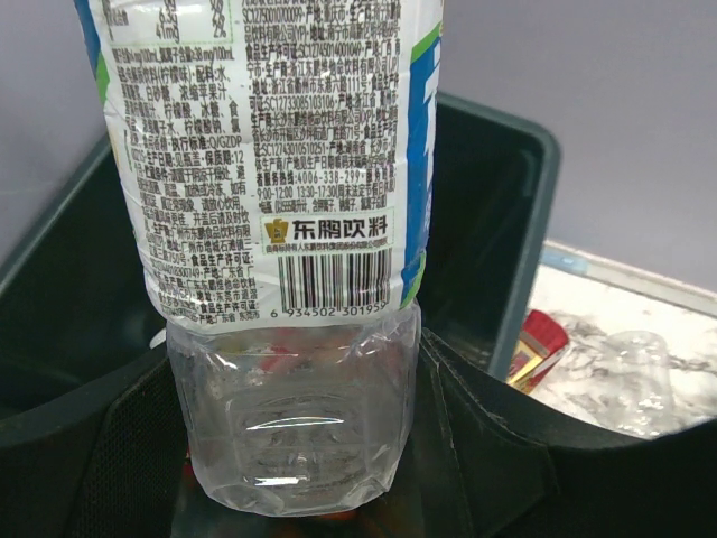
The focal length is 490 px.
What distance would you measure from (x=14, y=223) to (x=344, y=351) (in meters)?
0.256

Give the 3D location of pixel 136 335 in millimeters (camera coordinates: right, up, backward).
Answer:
(-190, -57, -401)

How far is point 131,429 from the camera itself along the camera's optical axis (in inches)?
3.48

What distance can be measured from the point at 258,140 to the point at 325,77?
1.5 centimetres

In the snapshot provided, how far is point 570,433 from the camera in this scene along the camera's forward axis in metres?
0.071

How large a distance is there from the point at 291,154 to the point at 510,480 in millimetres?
61

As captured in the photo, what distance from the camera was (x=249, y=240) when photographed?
0.090 meters

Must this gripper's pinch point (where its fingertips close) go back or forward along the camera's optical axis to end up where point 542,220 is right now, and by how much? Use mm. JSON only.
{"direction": "forward", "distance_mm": 144}

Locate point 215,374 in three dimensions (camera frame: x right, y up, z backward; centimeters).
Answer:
(-3.1, -2.3, -10.4)

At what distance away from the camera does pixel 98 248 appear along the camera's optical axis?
317mm

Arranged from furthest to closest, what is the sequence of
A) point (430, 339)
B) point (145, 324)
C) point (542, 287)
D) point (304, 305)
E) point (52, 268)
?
1. point (542, 287)
2. point (145, 324)
3. point (52, 268)
4. point (430, 339)
5. point (304, 305)

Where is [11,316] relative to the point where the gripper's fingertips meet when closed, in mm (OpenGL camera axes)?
(-179, -7, -112)

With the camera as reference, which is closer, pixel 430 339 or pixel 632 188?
pixel 430 339

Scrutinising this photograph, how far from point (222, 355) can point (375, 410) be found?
0.039 metres

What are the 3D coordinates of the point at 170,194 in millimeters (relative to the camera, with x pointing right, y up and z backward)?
(-33, 13, -85)

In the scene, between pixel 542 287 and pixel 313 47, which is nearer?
pixel 313 47

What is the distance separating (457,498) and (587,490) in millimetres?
47

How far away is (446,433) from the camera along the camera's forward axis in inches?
3.94

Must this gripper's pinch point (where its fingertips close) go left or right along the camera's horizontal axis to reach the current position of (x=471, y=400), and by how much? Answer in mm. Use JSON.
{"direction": "right", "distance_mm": 37}

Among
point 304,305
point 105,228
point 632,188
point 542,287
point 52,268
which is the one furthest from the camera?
point 542,287

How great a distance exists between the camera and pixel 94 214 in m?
0.303

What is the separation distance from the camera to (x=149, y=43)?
0.073 meters

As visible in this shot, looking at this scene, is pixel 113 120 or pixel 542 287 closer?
pixel 113 120

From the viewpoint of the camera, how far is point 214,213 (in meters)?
0.087

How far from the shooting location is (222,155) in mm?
83

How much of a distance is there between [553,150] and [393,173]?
260mm

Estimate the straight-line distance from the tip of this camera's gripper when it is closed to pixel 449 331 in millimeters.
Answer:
282
